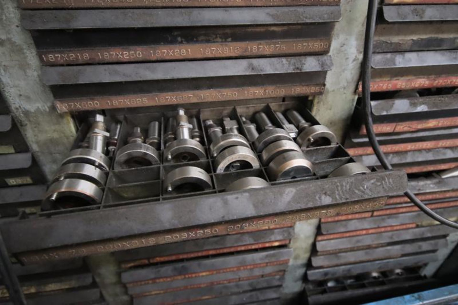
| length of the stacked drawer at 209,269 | 40.0 centimeters |
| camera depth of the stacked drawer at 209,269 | 73.4 centimeters |
